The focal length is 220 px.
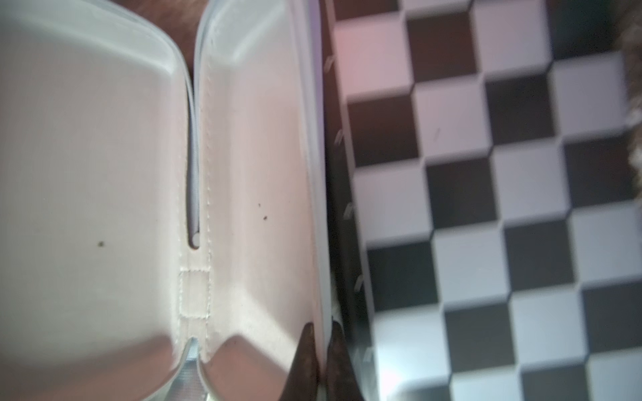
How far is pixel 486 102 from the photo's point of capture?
101 millimetres

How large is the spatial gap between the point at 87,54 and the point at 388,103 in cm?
14.7

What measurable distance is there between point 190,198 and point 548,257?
176mm

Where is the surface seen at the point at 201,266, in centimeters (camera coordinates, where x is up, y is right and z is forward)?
(-3.0, -6.2, 12.1)

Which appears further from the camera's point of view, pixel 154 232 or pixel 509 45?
pixel 154 232

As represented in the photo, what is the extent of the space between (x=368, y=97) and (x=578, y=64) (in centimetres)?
9.5

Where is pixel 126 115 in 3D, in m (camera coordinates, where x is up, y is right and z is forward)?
(0.044, -0.100, 0.117)

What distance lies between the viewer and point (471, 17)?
10.0 centimetres

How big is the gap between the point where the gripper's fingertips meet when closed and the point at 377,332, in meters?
0.03

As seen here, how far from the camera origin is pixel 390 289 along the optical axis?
0.10 m

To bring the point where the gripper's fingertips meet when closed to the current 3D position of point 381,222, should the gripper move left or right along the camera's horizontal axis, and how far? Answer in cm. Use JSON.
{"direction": "right", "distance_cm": 2.8}

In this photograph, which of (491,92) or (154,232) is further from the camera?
(154,232)

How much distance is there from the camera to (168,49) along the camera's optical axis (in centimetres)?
11.7

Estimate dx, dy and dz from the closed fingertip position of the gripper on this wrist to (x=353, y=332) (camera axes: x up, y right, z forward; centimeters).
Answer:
(-0.4, 1.6, 0.9)

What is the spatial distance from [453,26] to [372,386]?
157 millimetres

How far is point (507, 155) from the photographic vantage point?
0.332 feet

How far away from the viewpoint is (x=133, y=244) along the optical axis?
4.64 inches

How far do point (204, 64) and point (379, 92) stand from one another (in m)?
0.09

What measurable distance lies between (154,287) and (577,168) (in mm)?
214

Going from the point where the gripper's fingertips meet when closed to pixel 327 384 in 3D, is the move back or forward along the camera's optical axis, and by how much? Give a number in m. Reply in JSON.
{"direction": "back", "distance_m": 0.029}

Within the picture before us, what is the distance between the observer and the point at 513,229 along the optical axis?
0.10m

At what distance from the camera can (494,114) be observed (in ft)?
0.33

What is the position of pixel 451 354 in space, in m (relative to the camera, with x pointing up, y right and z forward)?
(-0.063, 0.061, 0.103)

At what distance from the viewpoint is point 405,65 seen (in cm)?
10.1
